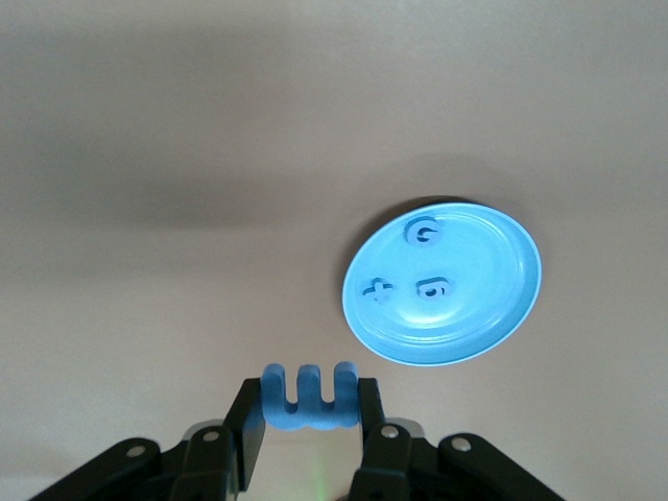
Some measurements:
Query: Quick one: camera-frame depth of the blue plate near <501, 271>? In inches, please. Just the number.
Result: 16.3
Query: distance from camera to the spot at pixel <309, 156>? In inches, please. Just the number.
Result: 14.0
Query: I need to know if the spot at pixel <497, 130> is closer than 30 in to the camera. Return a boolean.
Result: true
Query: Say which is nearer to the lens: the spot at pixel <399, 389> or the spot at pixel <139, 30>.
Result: spot at pixel <139, 30>
